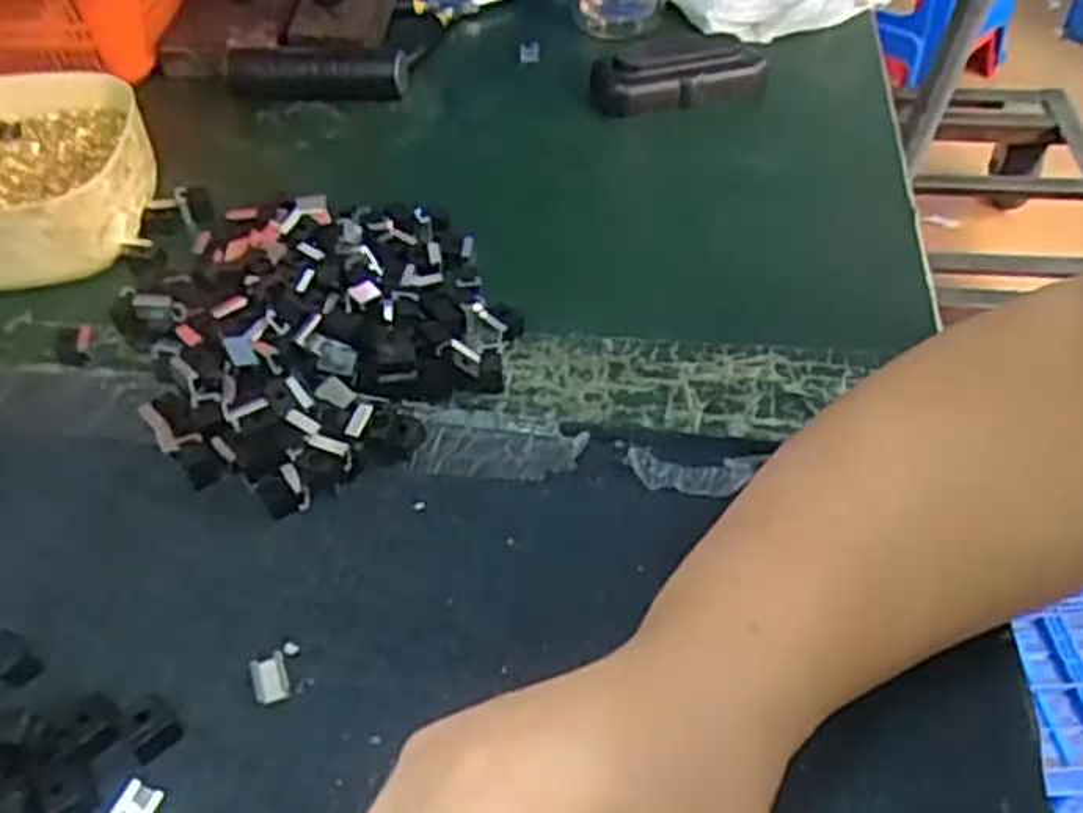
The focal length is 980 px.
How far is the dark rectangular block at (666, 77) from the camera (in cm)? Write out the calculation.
Endpoints: (588, 88), (767, 61)
Actual span ≈ 11.0 cm
Apparent span = √((767 − 588)² + (88 − 61)²) = 181 px
Distance from the camera = focal length × actual span / apparent span = 980 × 11.0 / 181 = 59.6 cm
